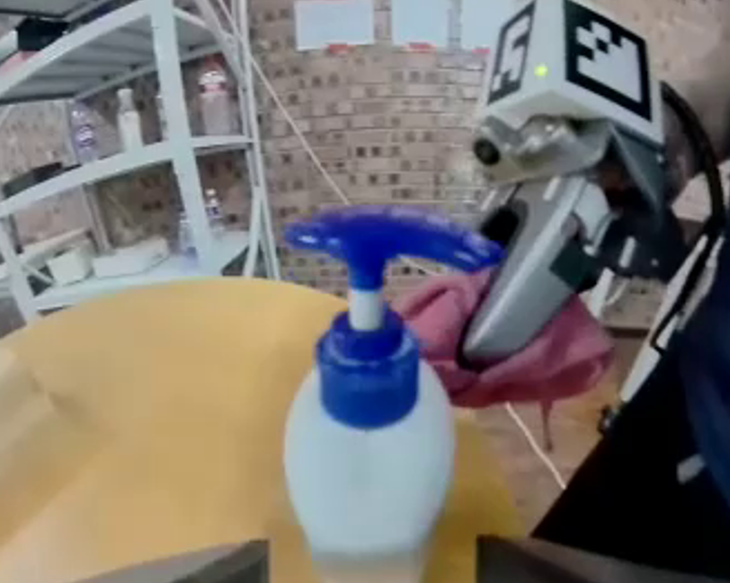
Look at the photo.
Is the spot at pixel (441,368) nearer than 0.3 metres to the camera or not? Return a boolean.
True
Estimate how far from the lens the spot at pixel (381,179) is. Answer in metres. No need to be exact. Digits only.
1.41
